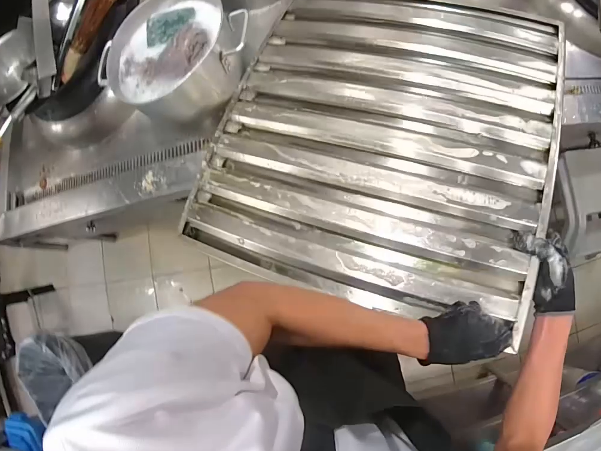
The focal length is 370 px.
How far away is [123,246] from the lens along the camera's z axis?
1.726 m

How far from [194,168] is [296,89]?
10.85 inches

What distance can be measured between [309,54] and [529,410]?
0.761 m

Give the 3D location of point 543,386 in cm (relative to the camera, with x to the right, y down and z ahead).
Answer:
(31.5, 23.3, 38.9)

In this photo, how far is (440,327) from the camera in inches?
17.43

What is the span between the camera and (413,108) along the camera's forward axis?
0.596 meters

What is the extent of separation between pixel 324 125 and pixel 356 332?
0.386m

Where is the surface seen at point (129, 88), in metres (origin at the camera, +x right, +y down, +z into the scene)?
(-0.364, -0.261, 0.656)

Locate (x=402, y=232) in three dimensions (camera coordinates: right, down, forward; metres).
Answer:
(0.155, 0.012, 0.547)

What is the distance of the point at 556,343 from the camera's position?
0.409 meters

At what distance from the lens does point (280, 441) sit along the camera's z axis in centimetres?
19.0

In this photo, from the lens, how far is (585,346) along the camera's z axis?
3.976ft

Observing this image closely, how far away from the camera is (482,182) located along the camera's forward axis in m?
0.521

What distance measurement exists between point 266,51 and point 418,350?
0.693m

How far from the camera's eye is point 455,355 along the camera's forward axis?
1.439 ft

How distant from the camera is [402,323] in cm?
43.4
